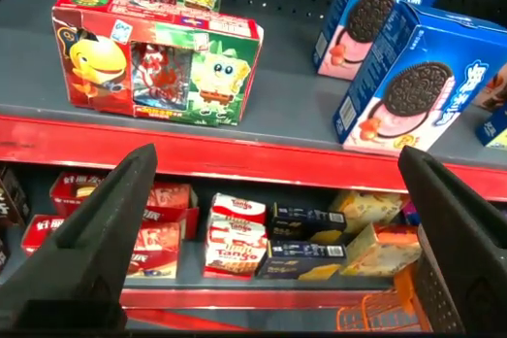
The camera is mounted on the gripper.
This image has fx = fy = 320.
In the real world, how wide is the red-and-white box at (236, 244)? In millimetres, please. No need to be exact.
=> Roughly 104 mm
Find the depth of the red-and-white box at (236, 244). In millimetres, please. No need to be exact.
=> Roughly 549 mm
